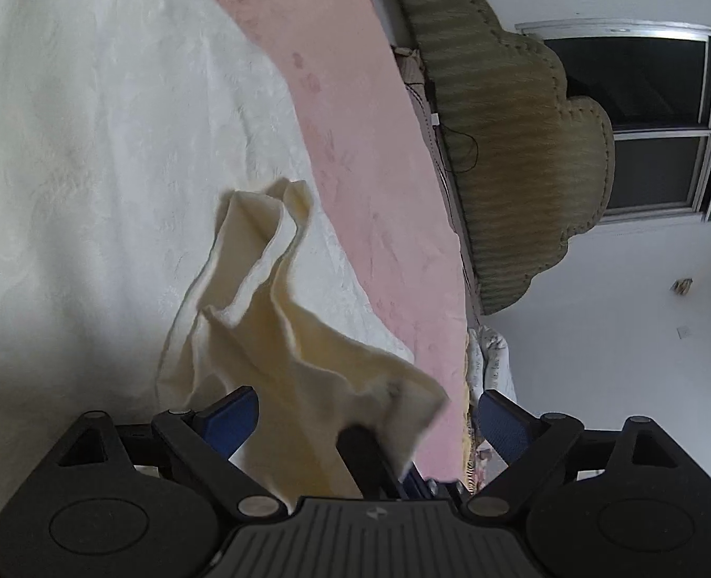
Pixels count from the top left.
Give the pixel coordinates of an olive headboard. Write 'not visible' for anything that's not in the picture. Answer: 516,169
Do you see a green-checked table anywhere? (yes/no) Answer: no
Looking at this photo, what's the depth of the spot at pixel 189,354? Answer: 14.6 centimeters
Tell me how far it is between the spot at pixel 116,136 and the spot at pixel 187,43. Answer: 6.7 centimeters
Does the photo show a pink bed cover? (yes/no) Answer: yes
